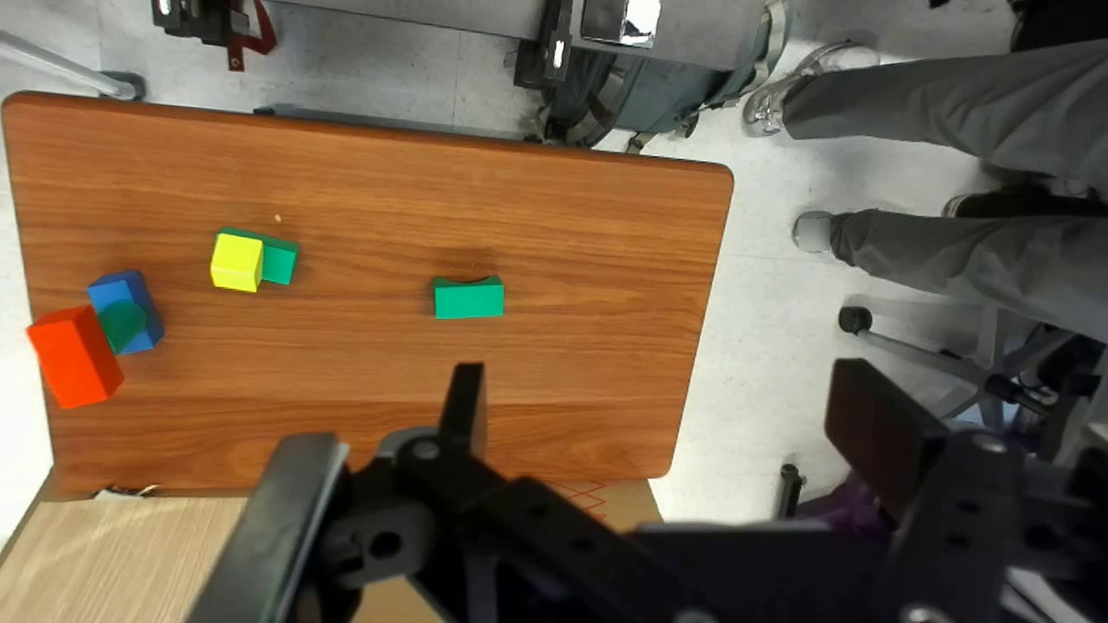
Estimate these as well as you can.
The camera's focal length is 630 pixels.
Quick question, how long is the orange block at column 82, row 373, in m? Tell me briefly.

Approximately 0.063 meters.

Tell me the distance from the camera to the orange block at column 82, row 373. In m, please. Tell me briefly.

Somewhere near 0.412 meters.

